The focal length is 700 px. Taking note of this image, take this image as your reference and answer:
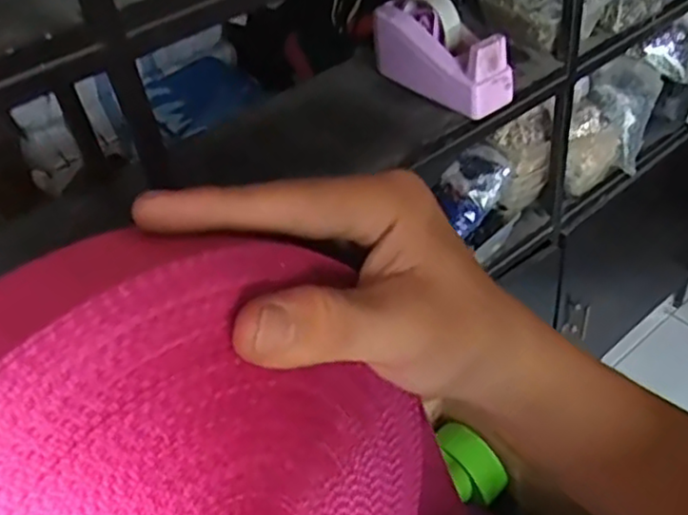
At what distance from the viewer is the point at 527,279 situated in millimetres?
1128

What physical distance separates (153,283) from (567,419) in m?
0.175

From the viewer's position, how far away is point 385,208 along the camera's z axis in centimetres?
22.0

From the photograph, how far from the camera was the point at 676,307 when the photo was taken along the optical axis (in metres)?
1.796

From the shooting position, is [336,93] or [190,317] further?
[336,93]

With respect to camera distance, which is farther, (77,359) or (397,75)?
(397,75)

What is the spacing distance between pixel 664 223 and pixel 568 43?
91.5cm

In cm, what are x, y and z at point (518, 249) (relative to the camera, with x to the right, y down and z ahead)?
(27.4, -1.3, 109.0)

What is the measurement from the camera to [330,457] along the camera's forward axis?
0.720 feet

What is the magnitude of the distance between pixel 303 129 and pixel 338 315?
0.649m

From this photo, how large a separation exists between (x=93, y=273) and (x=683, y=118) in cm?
124.7

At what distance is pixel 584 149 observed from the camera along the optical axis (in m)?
1.089

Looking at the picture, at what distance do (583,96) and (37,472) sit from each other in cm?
107.3

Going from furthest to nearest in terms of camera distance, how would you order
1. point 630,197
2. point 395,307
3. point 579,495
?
point 630,197
point 579,495
point 395,307

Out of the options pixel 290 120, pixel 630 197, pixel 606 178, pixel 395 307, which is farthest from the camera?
pixel 630 197

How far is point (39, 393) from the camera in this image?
0.510 ft

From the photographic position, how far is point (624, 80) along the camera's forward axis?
44.39 inches

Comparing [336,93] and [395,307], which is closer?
[395,307]

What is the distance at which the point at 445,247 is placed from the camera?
0.744 feet

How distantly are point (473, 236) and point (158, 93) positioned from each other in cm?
179.7

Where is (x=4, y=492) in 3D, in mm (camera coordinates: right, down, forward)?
(-72, 50, 153)

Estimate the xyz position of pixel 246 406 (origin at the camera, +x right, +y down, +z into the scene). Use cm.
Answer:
(-2.6, 4.0, 19.1)

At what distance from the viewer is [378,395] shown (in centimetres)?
23.7
